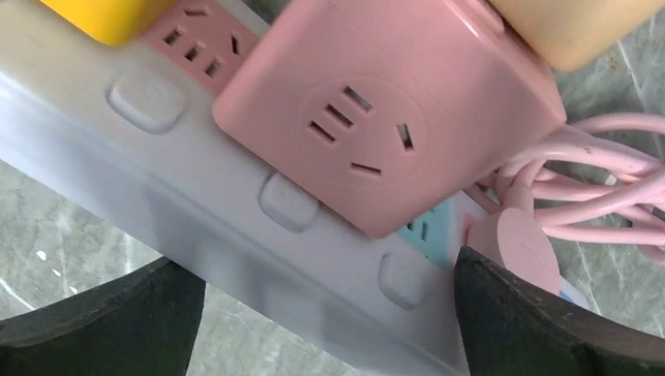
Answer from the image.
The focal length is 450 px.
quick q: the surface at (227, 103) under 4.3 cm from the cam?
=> No.
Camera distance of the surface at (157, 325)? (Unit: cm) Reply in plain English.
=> I'd estimate 11.0 cm.
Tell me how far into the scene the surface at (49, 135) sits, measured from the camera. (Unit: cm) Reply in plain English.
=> 9.7 cm from the camera.
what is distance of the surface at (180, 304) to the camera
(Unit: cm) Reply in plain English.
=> Looks like 12.4 cm.
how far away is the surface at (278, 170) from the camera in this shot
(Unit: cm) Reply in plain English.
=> Roughly 10.9 cm.
